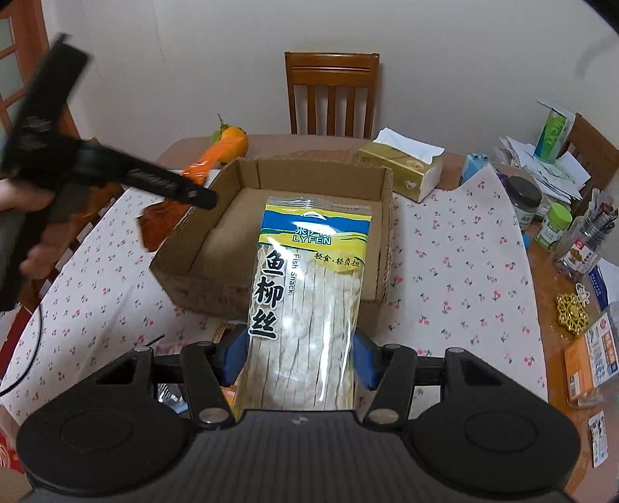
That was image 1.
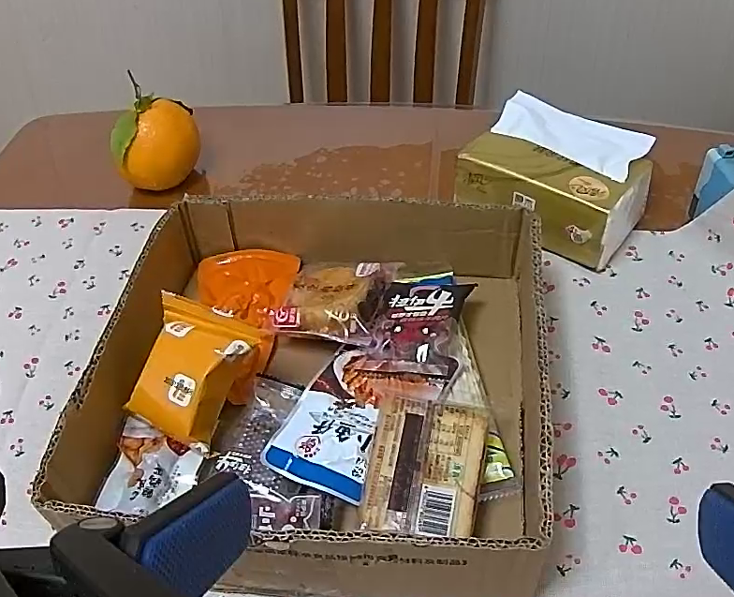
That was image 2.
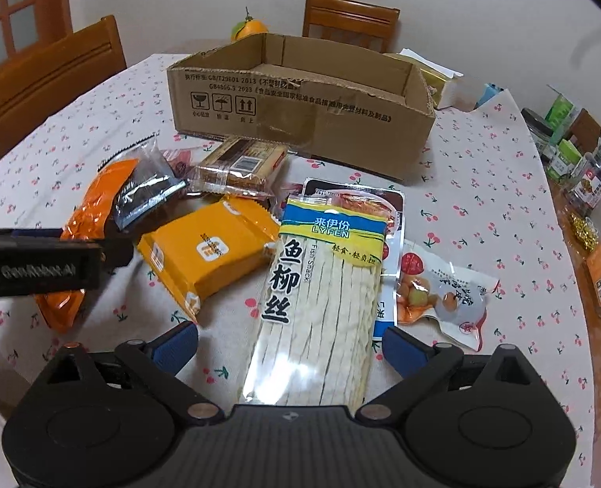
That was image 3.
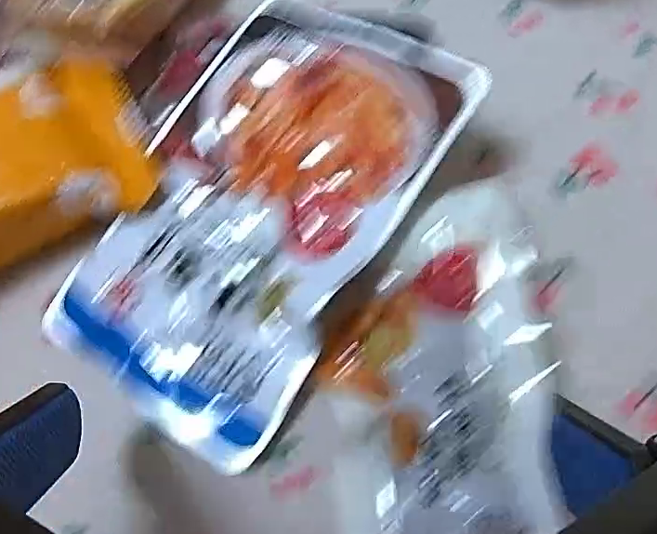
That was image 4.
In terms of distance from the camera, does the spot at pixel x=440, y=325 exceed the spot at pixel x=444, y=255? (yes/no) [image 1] No
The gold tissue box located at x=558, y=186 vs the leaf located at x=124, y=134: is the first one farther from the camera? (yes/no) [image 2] No
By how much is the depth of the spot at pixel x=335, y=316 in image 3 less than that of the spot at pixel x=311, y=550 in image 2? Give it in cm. 14.6 centimeters
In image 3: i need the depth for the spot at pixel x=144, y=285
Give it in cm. 17.2 centimeters
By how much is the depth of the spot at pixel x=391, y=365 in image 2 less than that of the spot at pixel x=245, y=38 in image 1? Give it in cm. 54.9 centimeters
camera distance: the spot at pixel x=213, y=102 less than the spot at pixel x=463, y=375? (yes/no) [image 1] No
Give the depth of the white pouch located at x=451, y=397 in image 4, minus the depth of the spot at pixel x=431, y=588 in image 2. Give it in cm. -17.4 centimeters
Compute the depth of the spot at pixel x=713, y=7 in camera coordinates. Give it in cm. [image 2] 114.8 centimeters
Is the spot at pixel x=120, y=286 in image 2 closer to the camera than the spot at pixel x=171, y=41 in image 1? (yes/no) Yes
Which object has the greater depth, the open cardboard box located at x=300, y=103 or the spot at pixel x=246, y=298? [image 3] The open cardboard box located at x=300, y=103
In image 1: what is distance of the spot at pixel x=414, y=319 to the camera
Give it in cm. 31.8 centimeters
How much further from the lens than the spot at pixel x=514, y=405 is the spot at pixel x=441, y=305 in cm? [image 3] 12.6 centimeters
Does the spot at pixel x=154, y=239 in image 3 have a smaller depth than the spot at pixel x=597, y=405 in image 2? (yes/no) Yes
